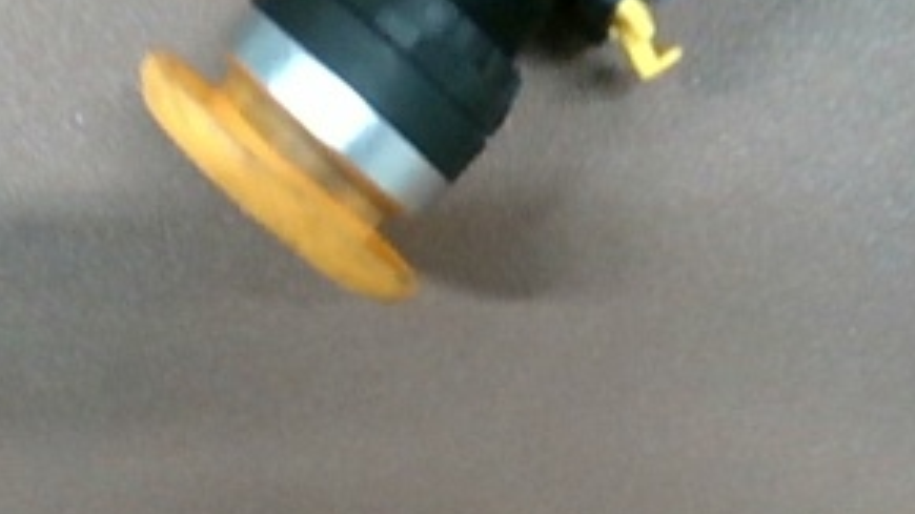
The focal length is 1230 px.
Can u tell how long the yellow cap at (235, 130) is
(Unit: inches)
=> 1.4 inches.
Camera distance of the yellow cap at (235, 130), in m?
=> 0.123 metres.
